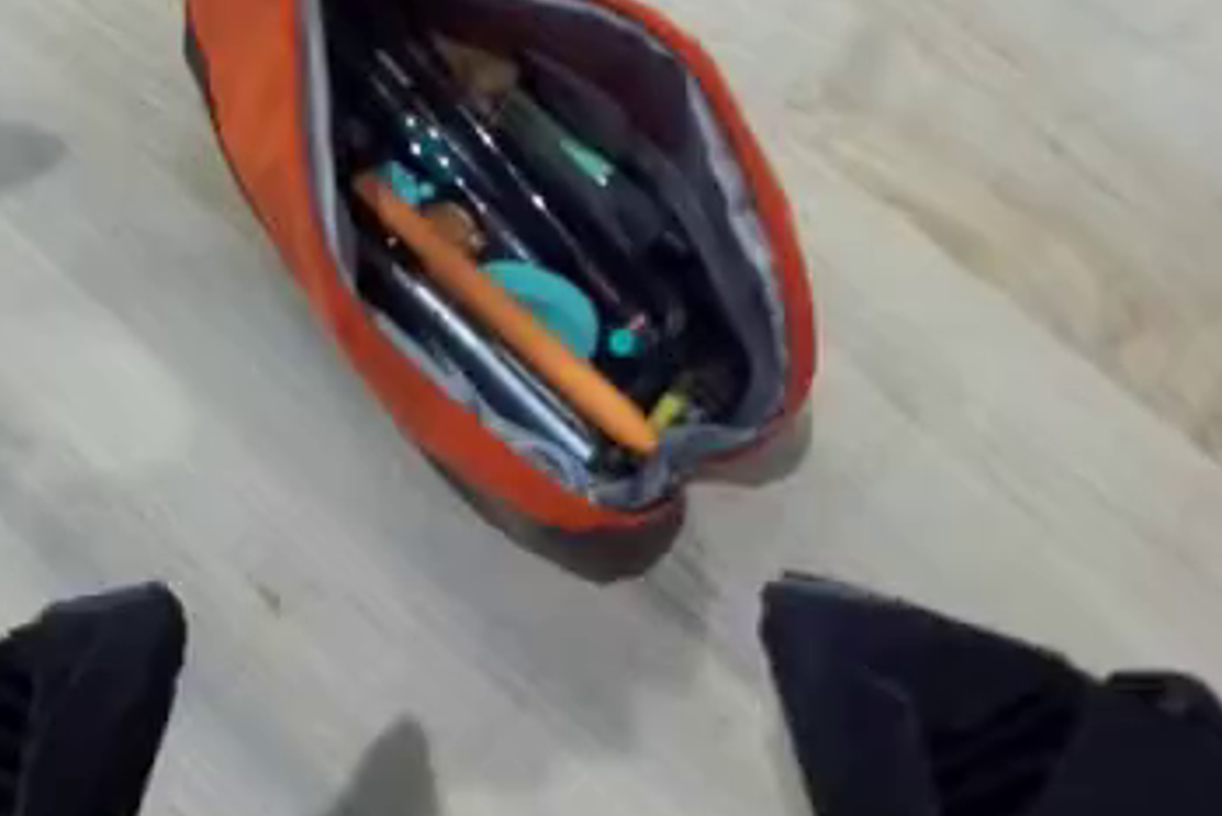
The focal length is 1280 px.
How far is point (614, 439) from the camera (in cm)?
32.6
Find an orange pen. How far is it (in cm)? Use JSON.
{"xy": [568, 376], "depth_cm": 32.9}
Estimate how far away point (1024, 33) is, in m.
0.39
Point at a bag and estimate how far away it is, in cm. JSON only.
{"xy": [614, 78], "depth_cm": 32.1}
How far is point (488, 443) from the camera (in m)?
0.30
